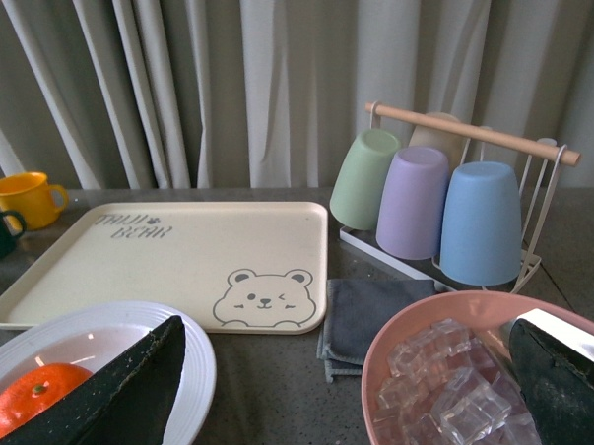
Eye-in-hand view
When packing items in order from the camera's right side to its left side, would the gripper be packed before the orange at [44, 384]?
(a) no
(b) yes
(b) yes
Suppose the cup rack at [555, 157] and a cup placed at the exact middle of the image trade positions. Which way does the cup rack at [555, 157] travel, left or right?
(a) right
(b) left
(b) left
